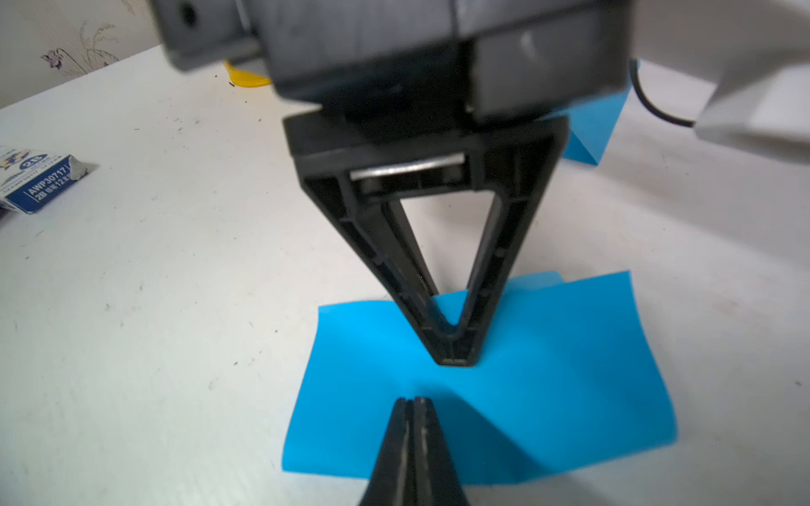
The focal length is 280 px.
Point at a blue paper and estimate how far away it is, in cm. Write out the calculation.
Position in the image: (561, 403)
Edges: (293, 414), (653, 358)
Size in pixels = √((653 − 293)² + (414 − 358)²) = 364 px
True size ≈ 13.0 cm
Depth = focal length × true size / size in pixels = 280 × 13.0 / 364 = 10.0 cm
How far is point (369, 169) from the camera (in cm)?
6.9
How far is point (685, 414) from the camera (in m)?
0.093
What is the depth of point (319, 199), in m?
0.077
